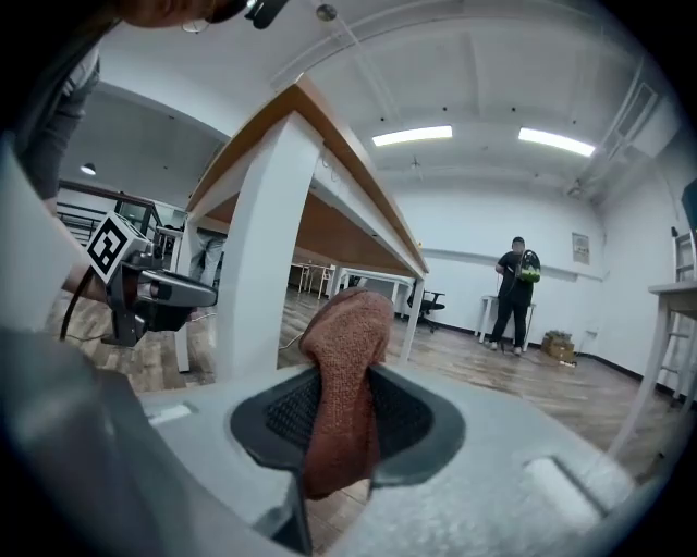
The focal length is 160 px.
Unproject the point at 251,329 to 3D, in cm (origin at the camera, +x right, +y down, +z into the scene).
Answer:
(-8.7, 4.3, 12.7)

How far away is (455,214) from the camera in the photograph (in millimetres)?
2686

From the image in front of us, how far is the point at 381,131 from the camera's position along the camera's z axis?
7.354 ft

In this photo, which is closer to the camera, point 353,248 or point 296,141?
point 296,141

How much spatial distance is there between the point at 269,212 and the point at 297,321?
1787 mm

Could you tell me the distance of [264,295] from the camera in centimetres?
13.4

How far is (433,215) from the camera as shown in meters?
2.904

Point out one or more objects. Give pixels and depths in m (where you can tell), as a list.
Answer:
- standing person (512, 291)
- leg (258, 256): 0.124 m
- cloth (342, 386)

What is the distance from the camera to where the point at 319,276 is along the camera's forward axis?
4.323m

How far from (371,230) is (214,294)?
0.279 m

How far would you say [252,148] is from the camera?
0.551ft

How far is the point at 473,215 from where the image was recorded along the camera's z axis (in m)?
2.513

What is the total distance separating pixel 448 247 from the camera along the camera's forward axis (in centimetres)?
275.7

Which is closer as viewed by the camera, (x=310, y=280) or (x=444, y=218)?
(x=444, y=218)

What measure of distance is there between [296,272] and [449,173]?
461.9 centimetres

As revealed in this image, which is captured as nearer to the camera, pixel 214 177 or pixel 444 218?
pixel 214 177

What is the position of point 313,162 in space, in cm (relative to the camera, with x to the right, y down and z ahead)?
(-3.9, -12.3, 14.7)

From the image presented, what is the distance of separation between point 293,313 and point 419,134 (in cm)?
301.8
